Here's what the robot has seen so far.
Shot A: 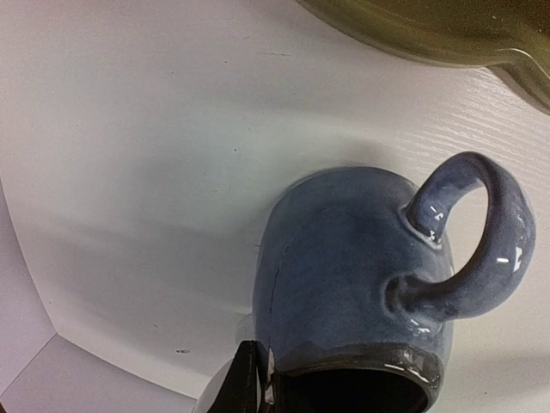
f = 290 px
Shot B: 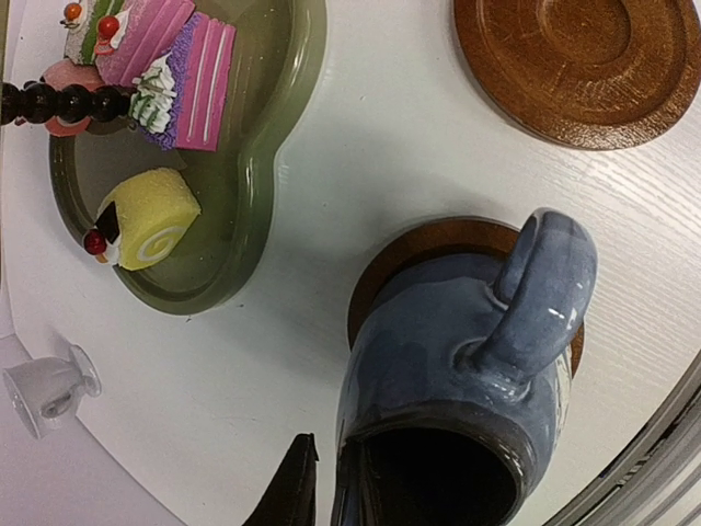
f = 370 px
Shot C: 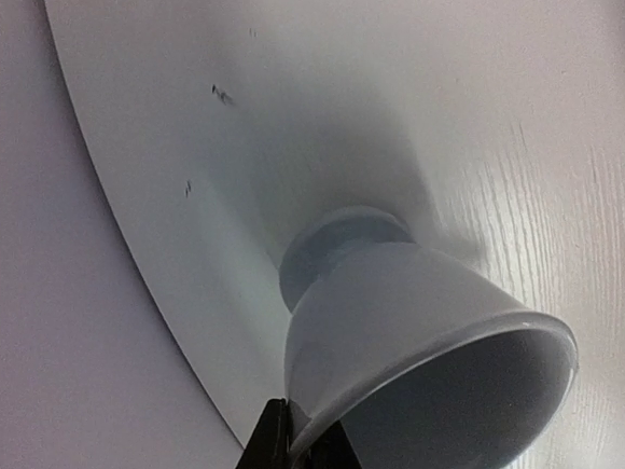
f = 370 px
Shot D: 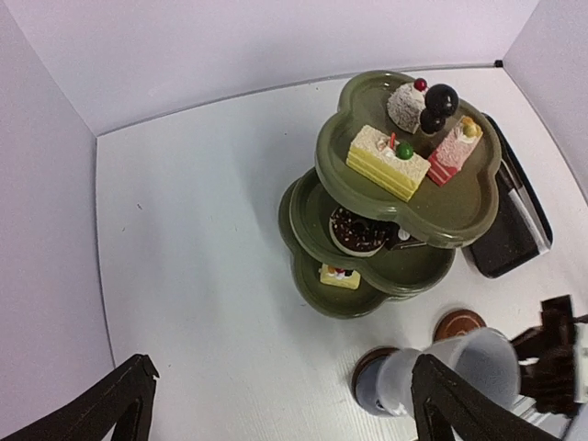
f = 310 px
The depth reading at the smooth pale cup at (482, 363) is 20.3 cm.
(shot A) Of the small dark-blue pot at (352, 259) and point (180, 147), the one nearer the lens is the small dark-blue pot at (352, 259).
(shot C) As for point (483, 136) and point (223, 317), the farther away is point (223, 317).
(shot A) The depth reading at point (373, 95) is 11.4 cm.
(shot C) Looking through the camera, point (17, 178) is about 14.0 cm away.
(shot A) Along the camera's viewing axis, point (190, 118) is 13.5 cm out.
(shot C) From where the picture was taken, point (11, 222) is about 13.3 cm away.
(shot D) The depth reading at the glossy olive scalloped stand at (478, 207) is 25.0 cm.
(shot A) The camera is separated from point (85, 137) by 15.4 cm.
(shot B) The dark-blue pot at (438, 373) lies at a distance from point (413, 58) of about 13.0 cm.
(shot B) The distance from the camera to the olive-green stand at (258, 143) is 16.9 cm.
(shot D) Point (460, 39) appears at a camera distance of 63.0 cm.
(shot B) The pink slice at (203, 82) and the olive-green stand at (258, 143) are 4.6 cm apart.
